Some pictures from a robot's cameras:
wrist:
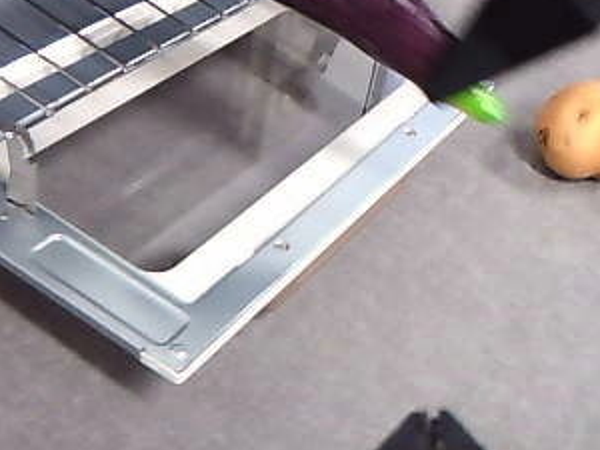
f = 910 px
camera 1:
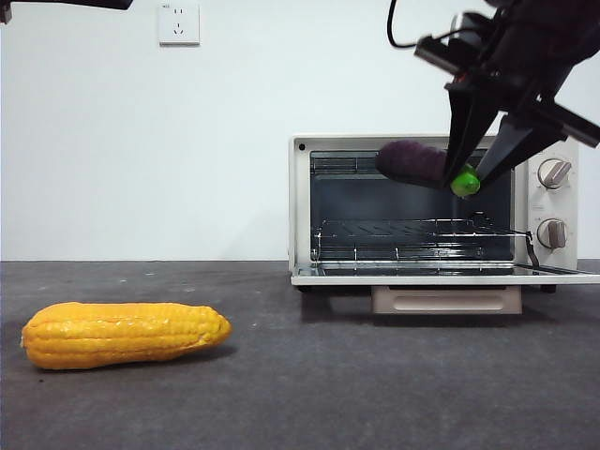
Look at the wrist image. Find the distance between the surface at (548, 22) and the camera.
34.8 centimeters
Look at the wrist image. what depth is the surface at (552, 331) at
48.3 centimeters
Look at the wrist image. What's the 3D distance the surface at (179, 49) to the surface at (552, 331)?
25.7 centimeters
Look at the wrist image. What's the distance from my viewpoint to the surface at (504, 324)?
47.7 centimeters
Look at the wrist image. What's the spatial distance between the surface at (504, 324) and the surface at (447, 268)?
4.6 centimeters
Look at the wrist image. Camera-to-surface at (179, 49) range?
51.5 centimeters
